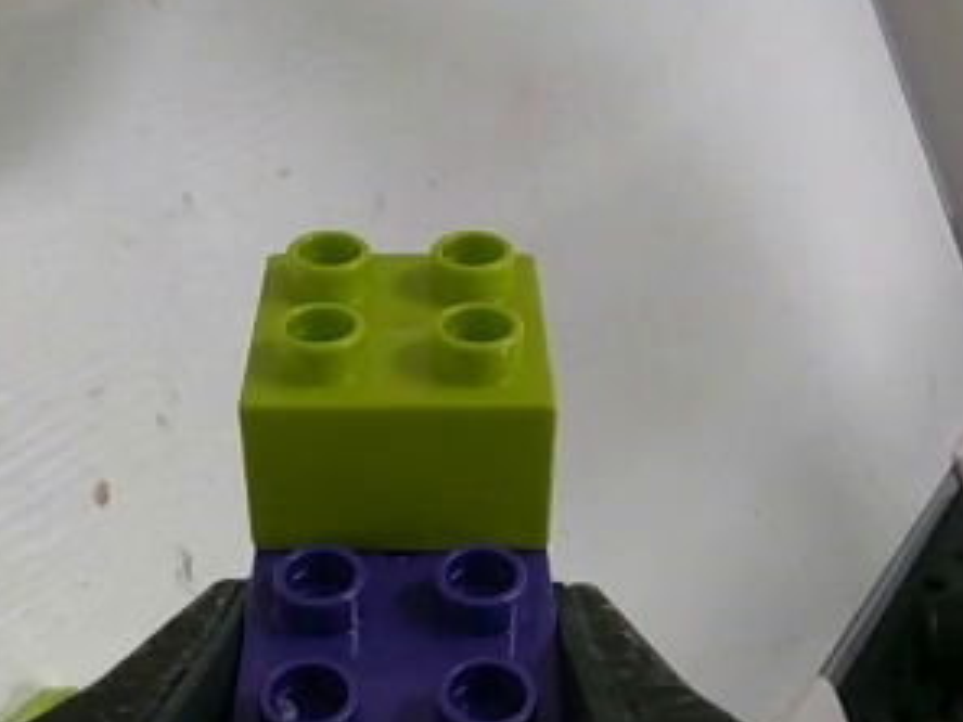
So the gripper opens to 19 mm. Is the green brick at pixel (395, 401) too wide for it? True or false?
True.

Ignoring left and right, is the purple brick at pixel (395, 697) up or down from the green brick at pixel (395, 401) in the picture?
Down.

